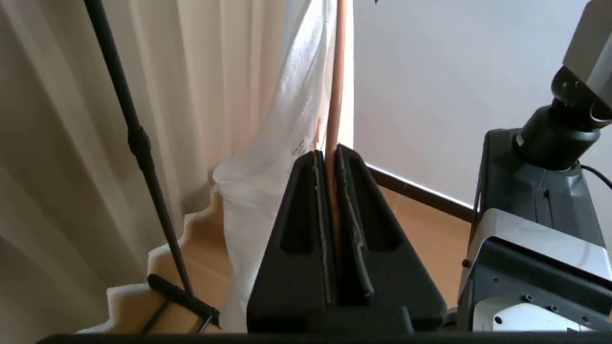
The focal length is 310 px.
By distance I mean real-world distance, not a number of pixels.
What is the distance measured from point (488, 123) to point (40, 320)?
1.608 meters

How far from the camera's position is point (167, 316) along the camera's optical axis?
1.069m

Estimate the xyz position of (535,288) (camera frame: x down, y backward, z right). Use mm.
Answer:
(140, -368, 280)

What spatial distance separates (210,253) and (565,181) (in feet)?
3.722

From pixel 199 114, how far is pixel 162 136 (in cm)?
15.9

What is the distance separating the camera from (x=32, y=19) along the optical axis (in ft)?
1.635

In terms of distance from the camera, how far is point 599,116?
15.29 inches

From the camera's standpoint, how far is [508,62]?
42.19 inches

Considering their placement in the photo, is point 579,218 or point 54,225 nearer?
point 579,218

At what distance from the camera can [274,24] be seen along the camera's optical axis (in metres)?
1.210

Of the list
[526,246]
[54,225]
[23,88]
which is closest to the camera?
[526,246]

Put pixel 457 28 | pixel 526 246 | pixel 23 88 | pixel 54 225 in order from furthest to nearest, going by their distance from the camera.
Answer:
pixel 457 28
pixel 54 225
pixel 23 88
pixel 526 246

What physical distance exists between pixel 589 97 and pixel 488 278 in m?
0.258

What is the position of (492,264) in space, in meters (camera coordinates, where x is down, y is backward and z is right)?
(0.115, -0.381, 0.237)

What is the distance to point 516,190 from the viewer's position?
44.0 cm

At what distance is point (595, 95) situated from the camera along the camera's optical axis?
14.66 inches

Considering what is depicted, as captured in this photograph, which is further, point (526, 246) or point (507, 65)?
point (507, 65)

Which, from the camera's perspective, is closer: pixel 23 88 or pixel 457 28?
pixel 23 88

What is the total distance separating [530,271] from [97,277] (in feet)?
3.724

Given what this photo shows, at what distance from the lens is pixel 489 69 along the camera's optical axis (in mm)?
1111

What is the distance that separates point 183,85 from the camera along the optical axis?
2.840 feet

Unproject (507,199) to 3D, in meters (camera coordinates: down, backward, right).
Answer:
(0.038, -0.430, 0.287)

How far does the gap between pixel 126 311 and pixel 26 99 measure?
2.684 feet
